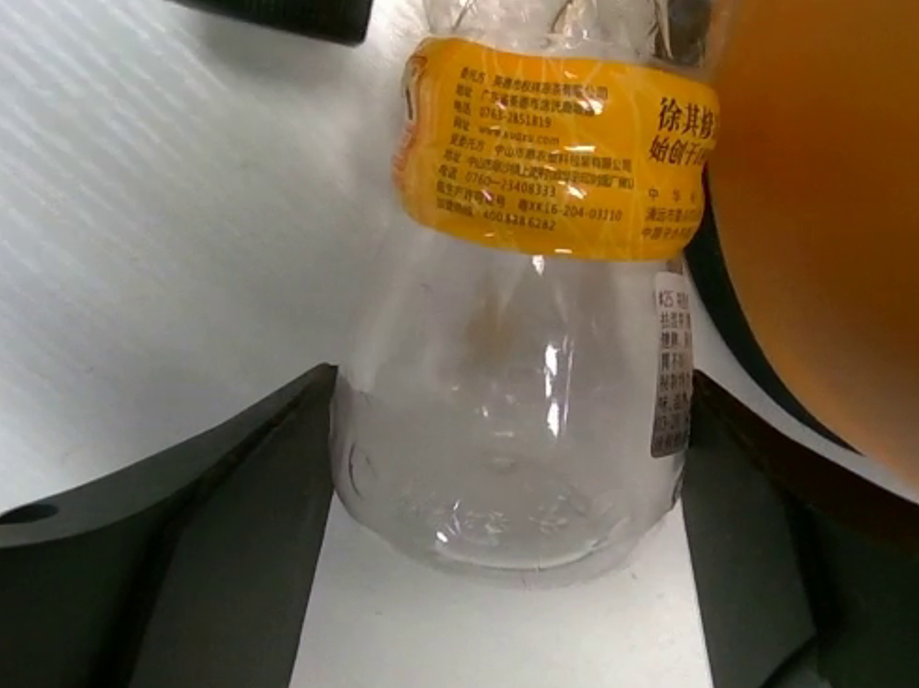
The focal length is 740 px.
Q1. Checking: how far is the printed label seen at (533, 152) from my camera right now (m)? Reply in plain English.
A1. Relative to the camera, the printed label seen at (533, 152) sits at a depth of 0.108 m.

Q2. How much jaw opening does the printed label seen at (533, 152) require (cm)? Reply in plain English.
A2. The true width of the printed label seen at (533, 152) is 2.9 cm.

